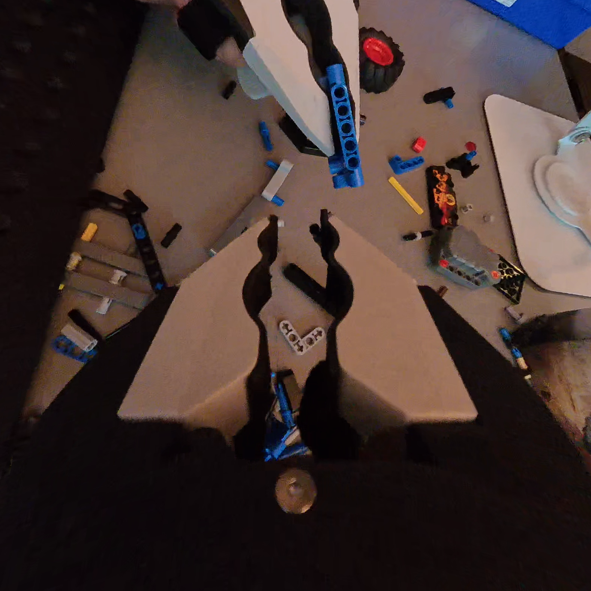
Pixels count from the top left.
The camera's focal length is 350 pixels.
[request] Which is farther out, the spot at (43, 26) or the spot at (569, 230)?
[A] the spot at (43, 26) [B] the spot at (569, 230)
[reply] B
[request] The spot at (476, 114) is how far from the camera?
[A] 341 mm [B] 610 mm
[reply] A
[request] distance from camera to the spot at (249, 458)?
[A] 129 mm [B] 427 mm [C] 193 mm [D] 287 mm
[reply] C
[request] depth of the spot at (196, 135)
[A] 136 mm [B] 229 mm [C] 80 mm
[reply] B
